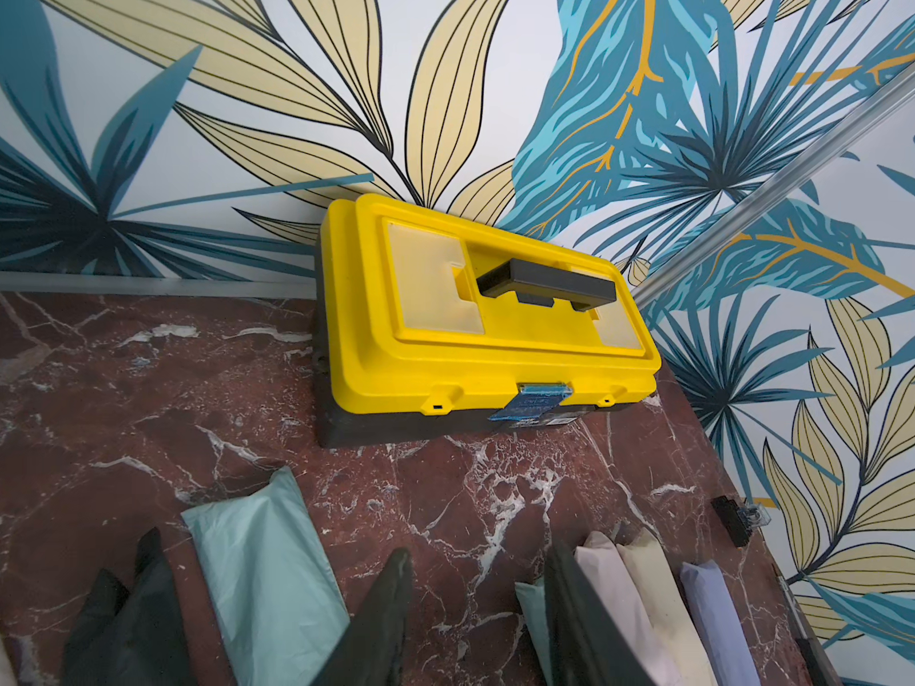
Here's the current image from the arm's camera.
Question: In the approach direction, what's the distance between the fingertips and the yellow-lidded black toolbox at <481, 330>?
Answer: around 21.4 centimeters

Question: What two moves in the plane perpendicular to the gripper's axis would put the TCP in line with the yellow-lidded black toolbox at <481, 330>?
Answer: right: 0.2 centimeters, down: 4.2 centimeters

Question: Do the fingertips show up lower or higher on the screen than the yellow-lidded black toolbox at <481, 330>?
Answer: lower

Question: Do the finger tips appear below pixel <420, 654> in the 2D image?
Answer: no

